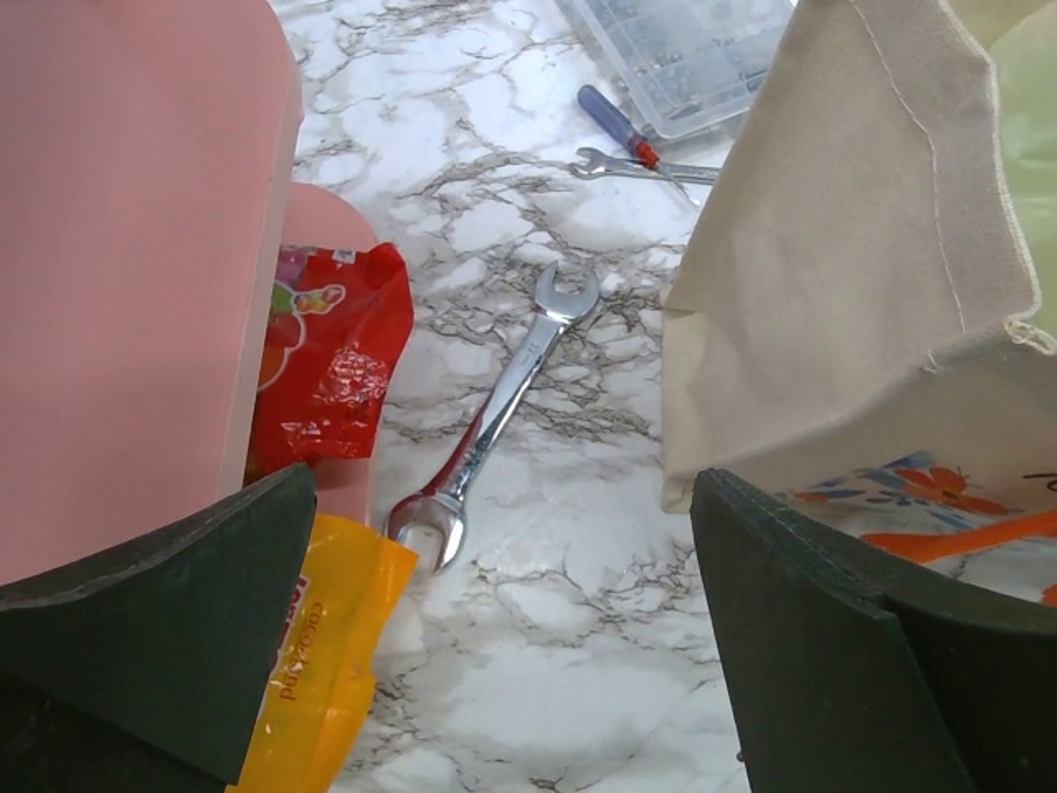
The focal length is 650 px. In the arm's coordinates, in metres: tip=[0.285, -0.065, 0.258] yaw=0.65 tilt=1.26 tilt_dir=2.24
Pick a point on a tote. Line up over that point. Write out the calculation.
Tote: at (861, 313)
Spot straight below the gripper: (539, 594)
Gap right in the picture ~ 0.111 m
Gap up in the picture ~ 0.068 m
Picture right, in the arm's axes = (cos(yaw), sin(yaw)) = (cos(0.65), sin(0.65)) = (0.796, 0.605)
Picture up, in the arm's axes = (-sin(yaw), cos(yaw)) = (-0.605, 0.796)
Move = gap right * picture right + gap up * picture up = 0.111 * (0.796, 0.605) + 0.068 * (-0.605, 0.796) = (0.047, 0.121) m
New position = tip + move = (0.285, -0.065) + (0.047, 0.121) = (0.332, 0.056) m
Length of the move = sqrt(0.047**2 + 0.121**2) = 0.130 m
Lined up before the move (within 0.02 m)? 0.130 >= 0.02, so no
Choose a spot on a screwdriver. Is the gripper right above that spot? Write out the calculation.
Screwdriver: at (600, 108)
Spot straight below the gripper: (539, 594)
Gap right in the picture ~ 0.047 m
Gap up in the picture ~ 0.348 m
Picture right, in the arm's axes = (cos(yaw), sin(yaw)) = (cos(0.65), sin(0.65)) = (0.796, 0.605)
Picture up, in the arm's axes = (-sin(yaw), cos(yaw)) = (-0.605, 0.796)
Move = gap right * picture right + gap up * picture up = 0.047 * (0.796, 0.605) + 0.348 * (-0.605, 0.796) = (-0.173, 0.305) m
New position = tip + move = (0.285, -0.065) + (-0.173, 0.305) = (0.112, 0.240) m
Length of the move = sqrt((-0.173)**2 + 0.305**2) = 0.351 m
Lined up (within 0.02 m)? 0.351 >= 0.02, so no
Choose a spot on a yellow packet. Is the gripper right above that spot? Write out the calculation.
Yellow packet: at (357, 570)
Spot straight below the gripper: (539, 594)
Gap right in the picture ~ -0.087 m
Gap up in the picture ~ 0.005 m
Picture right, in the arm's axes = (cos(yaw), sin(yaw)) = (cos(0.65), sin(0.65)) = (0.796, 0.605)
Picture up, in the arm's axes = (-sin(yaw), cos(yaw)) = (-0.605, 0.796)
Move = gap right * picture right + gap up * picture up = -0.087 * (0.796, 0.605) + 0.005 * (-0.605, 0.796) = (-0.072, -0.049) m
New position = tip + move = (0.285, -0.065) + (-0.072, -0.049) = (0.213, -0.114) m
Length of the move = sqrt((-0.072)**2 + (-0.049)**2) = 0.087 m
Lined up (within 0.02 m)? 0.087 >= 0.02, so no
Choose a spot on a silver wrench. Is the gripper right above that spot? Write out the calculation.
Silver wrench: at (435, 508)
Spot straight below the gripper: (539, 594)
Gap right in the picture ~ -0.062 m
Gap up in the picture ~ 0.050 m
Picture right, in the arm's axes = (cos(yaw), sin(yaw)) = (cos(0.65), sin(0.65)) = (0.796, 0.605)
Picture up, in the arm's axes = (-sin(yaw), cos(yaw)) = (-0.605, 0.796)
Move = gap right * picture right + gap up * picture up = -0.062 * (0.796, 0.605) + 0.050 * (-0.605, 0.796) = (-0.080, 0.002) m
New position = tip + move = (0.285, -0.065) + (-0.080, 0.002) = (0.205, -0.063) m
Length of the move = sqrt((-0.080)**2 + 0.002**2) = 0.080 m
Lined up (within 0.02 m)? 0.080 >= 0.02, so no
